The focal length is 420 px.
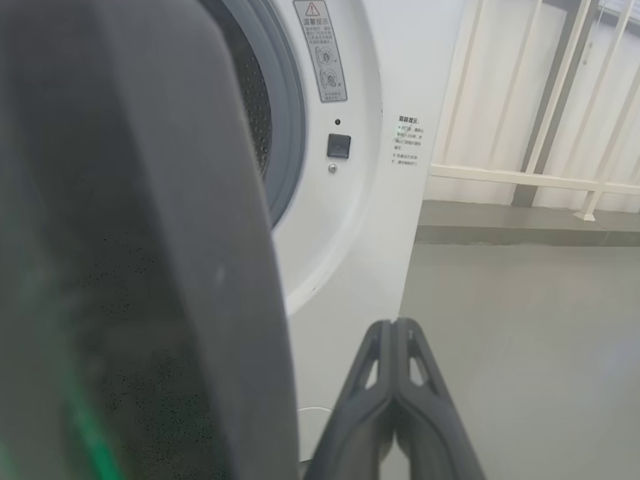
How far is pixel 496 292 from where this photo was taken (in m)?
1.105

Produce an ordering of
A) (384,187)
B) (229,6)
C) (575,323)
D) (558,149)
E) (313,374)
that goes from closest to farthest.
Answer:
(229,6)
(384,187)
(313,374)
(575,323)
(558,149)

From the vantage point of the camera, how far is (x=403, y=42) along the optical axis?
0.357 m

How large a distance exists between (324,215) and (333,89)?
0.118m

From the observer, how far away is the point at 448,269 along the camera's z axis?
1212 millimetres

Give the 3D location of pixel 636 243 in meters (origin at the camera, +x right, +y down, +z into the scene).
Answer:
(1.254, 0.009, 1.495)

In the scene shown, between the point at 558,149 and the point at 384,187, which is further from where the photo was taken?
the point at 558,149

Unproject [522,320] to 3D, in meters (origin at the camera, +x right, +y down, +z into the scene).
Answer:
(0.503, 0.203, 0.988)

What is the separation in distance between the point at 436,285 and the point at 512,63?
2.474ft

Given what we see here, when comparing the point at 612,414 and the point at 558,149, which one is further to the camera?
the point at 558,149

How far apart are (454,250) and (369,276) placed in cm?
96.7

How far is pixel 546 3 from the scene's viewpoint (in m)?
1.183

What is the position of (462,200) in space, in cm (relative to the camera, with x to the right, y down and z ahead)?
(54.9, -15.5, 159.3)

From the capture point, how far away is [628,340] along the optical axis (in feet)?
3.065

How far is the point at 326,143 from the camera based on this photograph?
39.7 cm

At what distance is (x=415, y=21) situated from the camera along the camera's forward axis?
0.351m

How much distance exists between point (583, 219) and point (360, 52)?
1528 millimetres

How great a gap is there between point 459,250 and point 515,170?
1.249 feet

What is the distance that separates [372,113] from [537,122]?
1235 millimetres

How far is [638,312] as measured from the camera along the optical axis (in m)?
1.069

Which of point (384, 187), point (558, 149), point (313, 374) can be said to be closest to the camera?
point (384, 187)

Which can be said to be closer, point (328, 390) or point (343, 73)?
point (343, 73)

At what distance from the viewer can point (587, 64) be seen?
1269 mm
